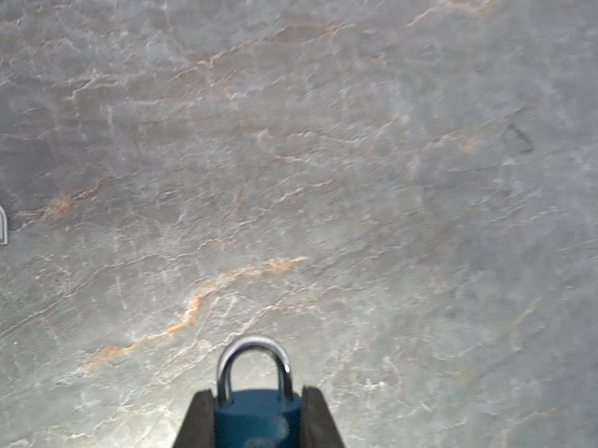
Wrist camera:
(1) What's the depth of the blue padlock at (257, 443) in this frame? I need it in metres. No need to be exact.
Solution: Around 0.08 metres
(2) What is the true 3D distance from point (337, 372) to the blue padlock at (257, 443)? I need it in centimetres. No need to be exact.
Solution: Around 22 centimetres
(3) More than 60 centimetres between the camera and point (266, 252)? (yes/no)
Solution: No
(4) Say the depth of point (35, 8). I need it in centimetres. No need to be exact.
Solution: Around 21 centimetres
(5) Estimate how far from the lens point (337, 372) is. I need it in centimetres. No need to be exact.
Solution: Around 28 centimetres
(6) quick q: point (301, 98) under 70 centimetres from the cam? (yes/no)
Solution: Yes
